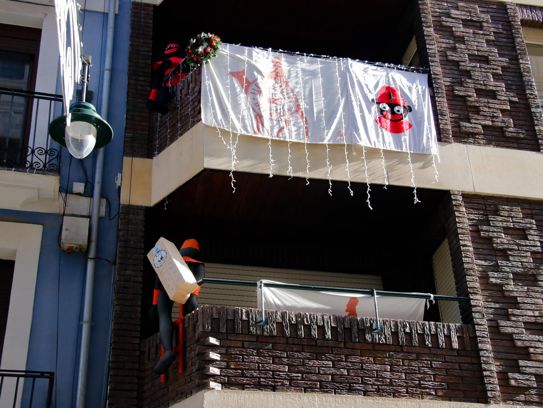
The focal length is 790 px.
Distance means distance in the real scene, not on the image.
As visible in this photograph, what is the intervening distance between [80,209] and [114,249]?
0.68m

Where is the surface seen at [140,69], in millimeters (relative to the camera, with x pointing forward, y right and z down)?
(10967, -1826, -1873)

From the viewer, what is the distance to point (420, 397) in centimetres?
867

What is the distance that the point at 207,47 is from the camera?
1012 cm

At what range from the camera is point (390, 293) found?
9269mm

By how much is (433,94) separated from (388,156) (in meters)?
1.35

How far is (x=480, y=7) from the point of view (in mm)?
12029

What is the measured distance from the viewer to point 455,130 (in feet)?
35.4

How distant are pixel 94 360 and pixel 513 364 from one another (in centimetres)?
490

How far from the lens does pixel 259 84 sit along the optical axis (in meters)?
10.2

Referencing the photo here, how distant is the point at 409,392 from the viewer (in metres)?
8.69

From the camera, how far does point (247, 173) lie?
9.77 m

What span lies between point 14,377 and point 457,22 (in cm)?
786

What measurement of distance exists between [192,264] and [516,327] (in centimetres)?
394

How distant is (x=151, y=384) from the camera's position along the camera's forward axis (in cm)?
891

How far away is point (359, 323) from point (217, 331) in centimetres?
166

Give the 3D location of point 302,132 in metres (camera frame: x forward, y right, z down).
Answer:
(10.05, 0.39, -0.90)

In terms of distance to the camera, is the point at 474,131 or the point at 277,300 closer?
the point at 277,300

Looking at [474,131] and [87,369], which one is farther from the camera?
[474,131]

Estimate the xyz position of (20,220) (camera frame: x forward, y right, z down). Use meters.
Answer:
(9.97, -3.16, 0.20)
